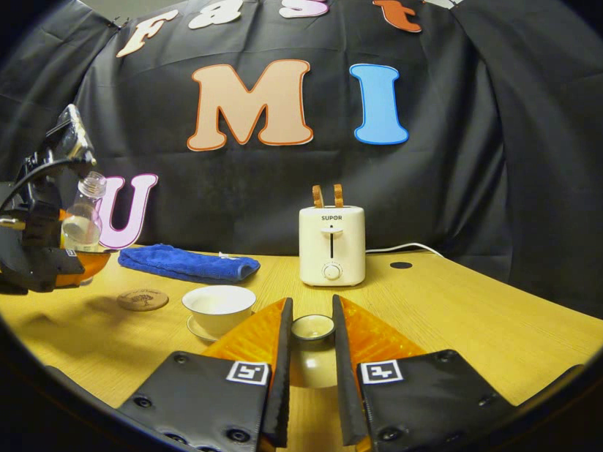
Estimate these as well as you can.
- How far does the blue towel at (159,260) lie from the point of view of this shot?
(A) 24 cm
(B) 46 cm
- B
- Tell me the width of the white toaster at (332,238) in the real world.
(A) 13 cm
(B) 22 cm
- A
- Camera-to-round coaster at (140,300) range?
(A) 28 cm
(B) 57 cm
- A
